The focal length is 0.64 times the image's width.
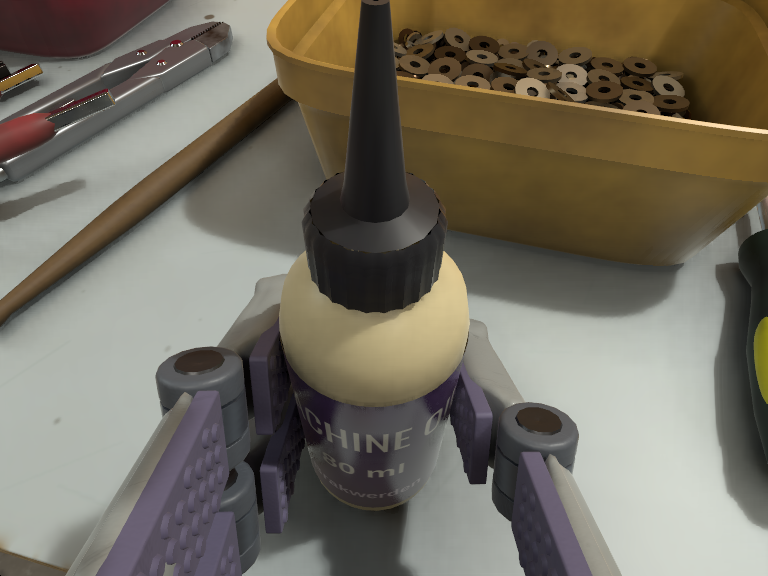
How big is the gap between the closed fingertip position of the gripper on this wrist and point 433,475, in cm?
4.5

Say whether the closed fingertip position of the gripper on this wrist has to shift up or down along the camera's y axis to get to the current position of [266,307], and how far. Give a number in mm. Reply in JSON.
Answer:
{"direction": "up", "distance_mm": 19}

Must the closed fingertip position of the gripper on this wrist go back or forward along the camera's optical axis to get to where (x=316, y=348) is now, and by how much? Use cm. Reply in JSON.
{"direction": "back", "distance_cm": 4.2}

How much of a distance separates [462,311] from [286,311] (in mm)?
33

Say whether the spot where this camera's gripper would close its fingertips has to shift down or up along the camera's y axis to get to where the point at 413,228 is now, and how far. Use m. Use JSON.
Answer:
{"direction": "up", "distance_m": 0.033}

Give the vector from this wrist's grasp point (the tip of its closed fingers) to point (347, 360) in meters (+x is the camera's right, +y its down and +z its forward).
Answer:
(-0.004, -0.011, -0.044)

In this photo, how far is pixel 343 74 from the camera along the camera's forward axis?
0.163 meters

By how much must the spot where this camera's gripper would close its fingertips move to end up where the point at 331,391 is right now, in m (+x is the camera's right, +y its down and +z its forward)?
(-0.007, -0.004, -0.038)

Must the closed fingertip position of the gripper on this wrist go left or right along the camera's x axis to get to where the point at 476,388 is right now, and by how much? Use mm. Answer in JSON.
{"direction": "right", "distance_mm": 23}

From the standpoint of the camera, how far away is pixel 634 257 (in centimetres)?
20.3

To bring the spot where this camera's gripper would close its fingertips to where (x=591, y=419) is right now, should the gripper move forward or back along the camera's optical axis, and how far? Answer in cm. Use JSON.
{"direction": "forward", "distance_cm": 3.6}

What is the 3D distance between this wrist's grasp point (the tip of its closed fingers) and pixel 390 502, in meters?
0.037

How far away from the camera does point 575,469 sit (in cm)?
15.6

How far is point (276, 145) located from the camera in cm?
26.1

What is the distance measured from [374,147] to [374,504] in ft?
0.347

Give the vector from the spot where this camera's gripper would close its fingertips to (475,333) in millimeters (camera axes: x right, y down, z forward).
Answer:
(27, -11, 3)

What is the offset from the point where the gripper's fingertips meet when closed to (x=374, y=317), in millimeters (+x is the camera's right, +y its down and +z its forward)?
(1, -18, -45)

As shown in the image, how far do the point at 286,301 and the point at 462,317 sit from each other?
0.033 m

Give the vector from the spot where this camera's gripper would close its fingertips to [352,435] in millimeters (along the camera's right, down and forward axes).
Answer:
(-4, 7, -27)

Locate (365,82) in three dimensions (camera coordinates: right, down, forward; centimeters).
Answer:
(-0.2, -2.6, 6.3)
